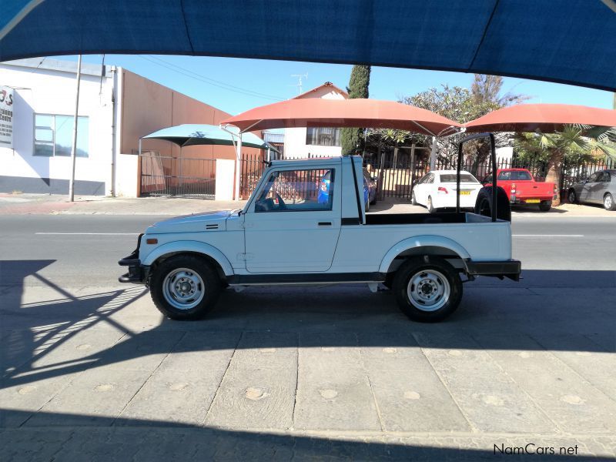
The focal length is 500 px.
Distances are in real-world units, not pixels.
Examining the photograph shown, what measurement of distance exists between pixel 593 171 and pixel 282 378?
25.7 m

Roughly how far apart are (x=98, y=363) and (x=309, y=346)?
6.48 ft

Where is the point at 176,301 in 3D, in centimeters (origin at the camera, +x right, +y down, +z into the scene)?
(-150, 80, 566)

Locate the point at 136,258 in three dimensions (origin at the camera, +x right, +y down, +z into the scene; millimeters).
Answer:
(-1978, 316, 5730)

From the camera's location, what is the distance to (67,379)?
4.23 metres

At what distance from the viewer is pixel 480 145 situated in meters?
27.7

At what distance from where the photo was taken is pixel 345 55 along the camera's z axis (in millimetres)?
5184

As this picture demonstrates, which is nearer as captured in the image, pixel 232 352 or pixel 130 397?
pixel 130 397

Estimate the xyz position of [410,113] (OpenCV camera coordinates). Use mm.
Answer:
(3659, -4180, 17672)

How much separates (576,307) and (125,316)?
567 centimetres

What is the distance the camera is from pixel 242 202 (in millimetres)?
21203

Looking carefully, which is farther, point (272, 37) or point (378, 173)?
point (378, 173)

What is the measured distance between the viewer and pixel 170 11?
4.61 m

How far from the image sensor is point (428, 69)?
17.4 feet

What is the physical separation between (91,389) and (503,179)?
57.2 ft

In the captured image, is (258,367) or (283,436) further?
(258,367)

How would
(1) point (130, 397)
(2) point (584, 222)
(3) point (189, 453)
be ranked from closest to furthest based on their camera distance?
(3) point (189, 453) → (1) point (130, 397) → (2) point (584, 222)

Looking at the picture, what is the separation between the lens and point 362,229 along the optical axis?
539 centimetres

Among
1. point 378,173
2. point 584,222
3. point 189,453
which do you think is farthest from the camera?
point 378,173

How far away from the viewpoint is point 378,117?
17438 millimetres

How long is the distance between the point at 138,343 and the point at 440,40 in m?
4.30

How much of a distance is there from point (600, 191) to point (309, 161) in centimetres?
1835

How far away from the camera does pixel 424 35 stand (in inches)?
192
